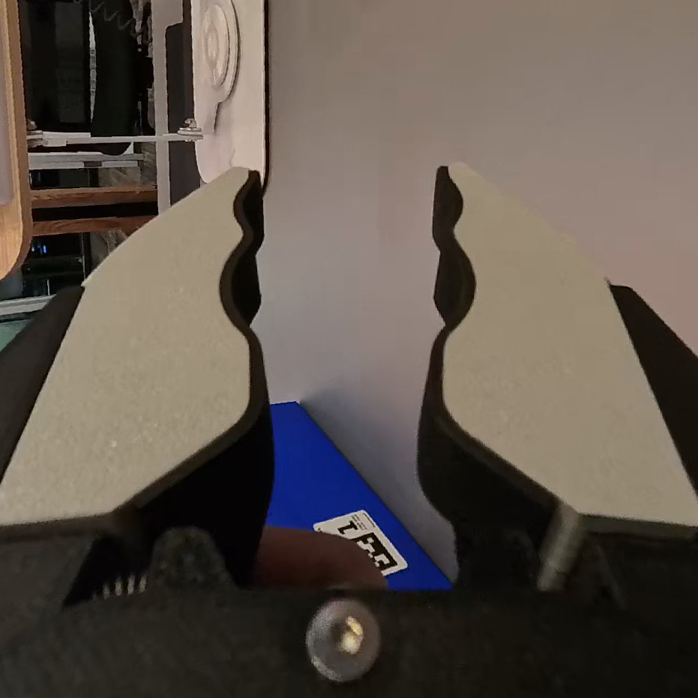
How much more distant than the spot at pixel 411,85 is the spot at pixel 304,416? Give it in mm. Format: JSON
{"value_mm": 158}

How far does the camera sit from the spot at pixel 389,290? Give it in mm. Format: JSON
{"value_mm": 302}

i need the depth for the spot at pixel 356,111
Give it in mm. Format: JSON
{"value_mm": 296}

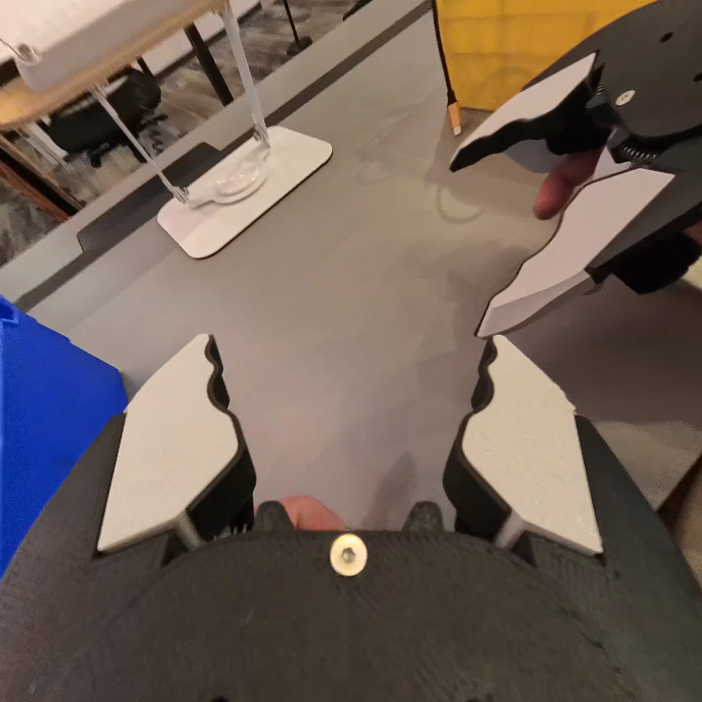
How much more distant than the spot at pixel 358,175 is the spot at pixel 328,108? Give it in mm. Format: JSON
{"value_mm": 96}

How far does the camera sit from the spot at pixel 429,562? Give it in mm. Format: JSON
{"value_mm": 48}

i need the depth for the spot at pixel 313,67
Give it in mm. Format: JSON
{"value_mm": 521}

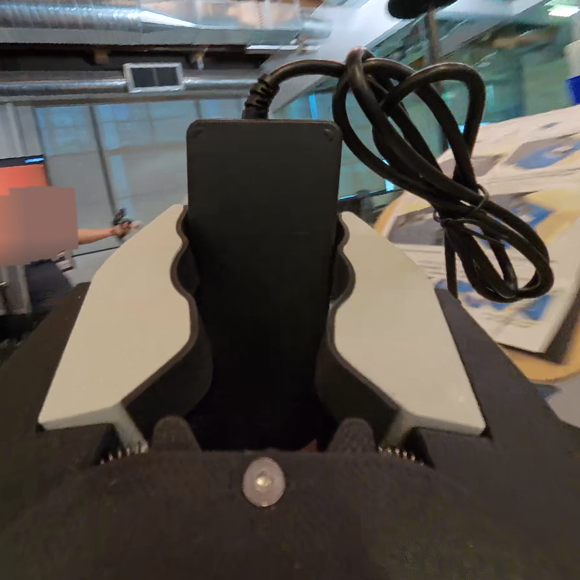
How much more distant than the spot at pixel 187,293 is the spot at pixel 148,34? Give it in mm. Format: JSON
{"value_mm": 2762}

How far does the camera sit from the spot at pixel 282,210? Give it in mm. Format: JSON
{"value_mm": 105}

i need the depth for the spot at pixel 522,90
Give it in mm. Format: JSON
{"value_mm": 4392}

